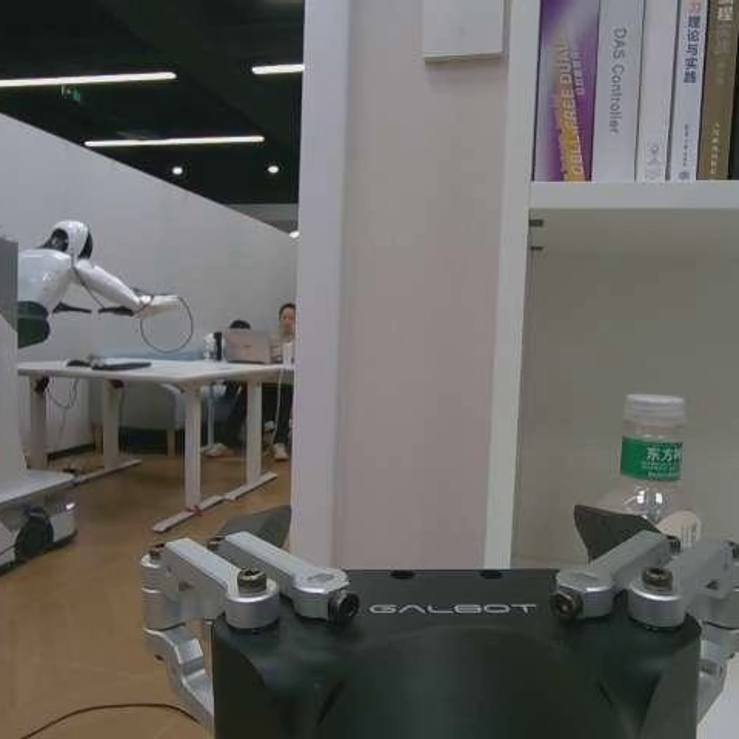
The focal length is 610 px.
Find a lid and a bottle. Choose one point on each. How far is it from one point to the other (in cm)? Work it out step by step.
Lid: at (644, 408), depth ~ 41.8 cm
Bottle: at (648, 491), depth ~ 41.7 cm
Gap across the image ~ 5.8 cm
Depth gap = 41.8 - 41.7 = 0.1 cm
Distance = sqrt(gap across the image**2 + depth gap**2) = sqrt(5.8**2 + 0.1**2) = 5.8 cm
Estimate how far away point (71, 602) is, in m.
2.072
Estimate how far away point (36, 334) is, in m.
2.454
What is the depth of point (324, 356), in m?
0.696
